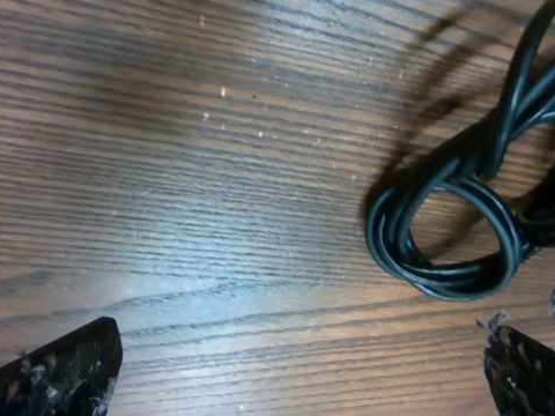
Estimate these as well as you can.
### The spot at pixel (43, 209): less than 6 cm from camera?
no

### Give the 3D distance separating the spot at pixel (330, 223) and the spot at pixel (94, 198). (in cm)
9.2 cm

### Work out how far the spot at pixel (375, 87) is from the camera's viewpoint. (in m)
0.137 m

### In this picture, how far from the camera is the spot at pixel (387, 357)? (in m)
0.198 m

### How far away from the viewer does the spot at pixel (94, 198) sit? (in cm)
14.5 cm

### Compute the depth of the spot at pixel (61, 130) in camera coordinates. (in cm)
13.4 cm

